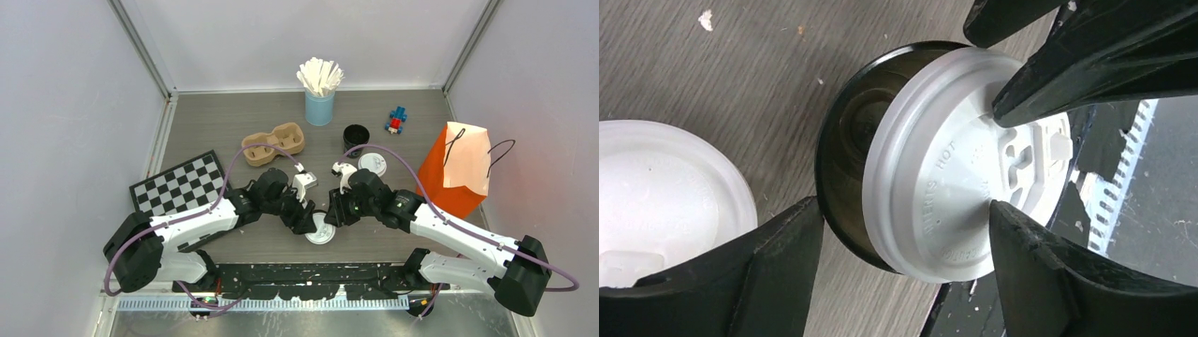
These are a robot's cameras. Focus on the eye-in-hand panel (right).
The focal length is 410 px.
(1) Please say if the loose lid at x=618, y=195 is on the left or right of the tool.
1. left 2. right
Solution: 1
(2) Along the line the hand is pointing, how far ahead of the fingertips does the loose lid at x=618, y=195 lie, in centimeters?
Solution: 0.7 centimeters
